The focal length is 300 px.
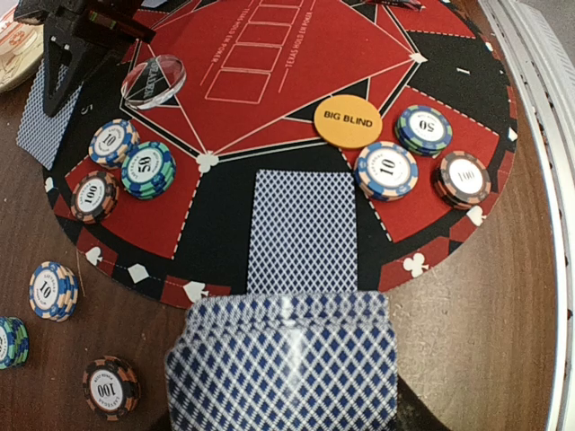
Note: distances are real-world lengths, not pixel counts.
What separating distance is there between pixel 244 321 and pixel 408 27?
0.314 m

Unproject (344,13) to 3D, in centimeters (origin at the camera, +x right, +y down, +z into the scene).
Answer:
(5.0, -21.7, 25.6)

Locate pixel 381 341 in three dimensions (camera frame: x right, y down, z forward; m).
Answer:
(0.021, 0.029, 0.069)

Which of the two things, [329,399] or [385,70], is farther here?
[385,70]

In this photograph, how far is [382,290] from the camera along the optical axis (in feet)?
0.547

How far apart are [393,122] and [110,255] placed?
0.222 metres

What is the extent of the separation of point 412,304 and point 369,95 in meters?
0.155

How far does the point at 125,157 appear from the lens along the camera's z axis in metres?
0.194

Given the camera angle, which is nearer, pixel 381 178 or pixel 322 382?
pixel 322 382

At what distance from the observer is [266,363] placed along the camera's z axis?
0.062 meters

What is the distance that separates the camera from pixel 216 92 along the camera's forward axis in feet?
0.724

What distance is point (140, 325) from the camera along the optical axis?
166 millimetres

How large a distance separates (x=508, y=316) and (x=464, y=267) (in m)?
0.048

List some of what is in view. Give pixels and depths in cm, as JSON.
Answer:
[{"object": "deck", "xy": [287, 368], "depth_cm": 6.3}, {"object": "orange disc", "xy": [348, 118], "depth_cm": 20.3}, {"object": "face-down card", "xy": [303, 229], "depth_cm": 17.9}]

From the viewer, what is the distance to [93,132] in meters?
0.216

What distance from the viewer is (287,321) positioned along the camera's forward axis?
68 millimetres

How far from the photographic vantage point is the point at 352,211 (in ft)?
0.594

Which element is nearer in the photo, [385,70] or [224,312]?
[224,312]
